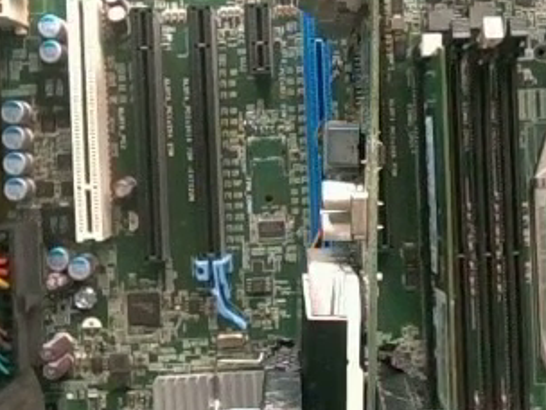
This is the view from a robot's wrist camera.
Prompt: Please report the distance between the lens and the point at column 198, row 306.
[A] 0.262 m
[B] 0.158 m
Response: A

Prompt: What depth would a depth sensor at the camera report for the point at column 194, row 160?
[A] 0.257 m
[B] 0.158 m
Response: A

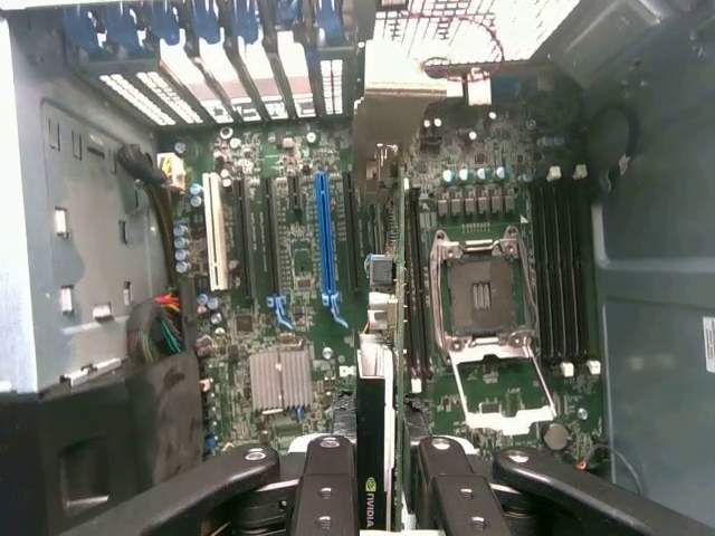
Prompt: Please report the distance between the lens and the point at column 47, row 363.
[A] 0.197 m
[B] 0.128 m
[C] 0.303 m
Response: A

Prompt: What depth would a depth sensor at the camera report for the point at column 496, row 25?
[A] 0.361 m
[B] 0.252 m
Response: B

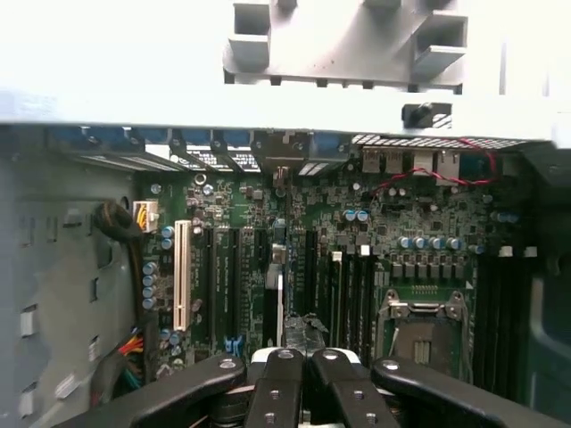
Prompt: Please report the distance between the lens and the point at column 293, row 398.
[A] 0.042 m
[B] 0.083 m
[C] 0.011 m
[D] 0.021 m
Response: B

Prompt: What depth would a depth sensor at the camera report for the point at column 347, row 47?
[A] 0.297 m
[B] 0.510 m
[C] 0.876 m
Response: A

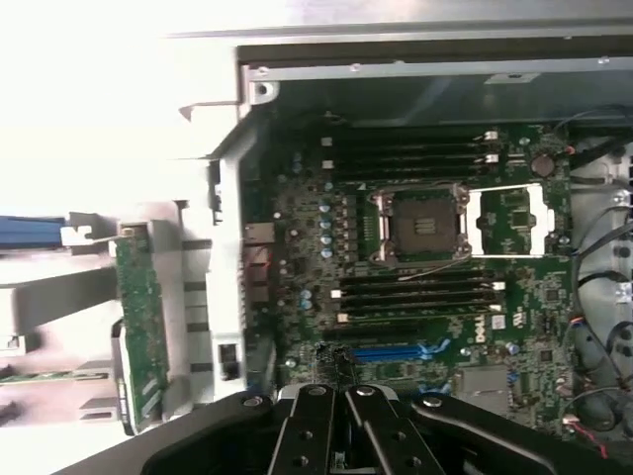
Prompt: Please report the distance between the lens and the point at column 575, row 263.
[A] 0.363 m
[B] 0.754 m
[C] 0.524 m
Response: A

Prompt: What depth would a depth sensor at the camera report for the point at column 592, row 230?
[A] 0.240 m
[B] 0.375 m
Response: B

